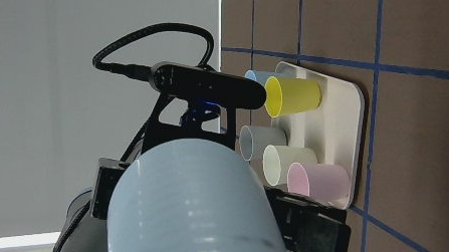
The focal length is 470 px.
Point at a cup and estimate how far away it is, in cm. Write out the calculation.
Location: (289, 95)
Edge pixels: (293, 78), (293, 112)
Span in the image = 112 - 78 = 34 px
Actual span ~ 6.3 cm
Depth = focal length * actual span / span in the image = 470 * 6.3 / 34 = 87.1 cm
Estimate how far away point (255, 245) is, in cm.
13.9
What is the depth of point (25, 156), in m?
1.606
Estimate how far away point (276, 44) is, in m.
1.029
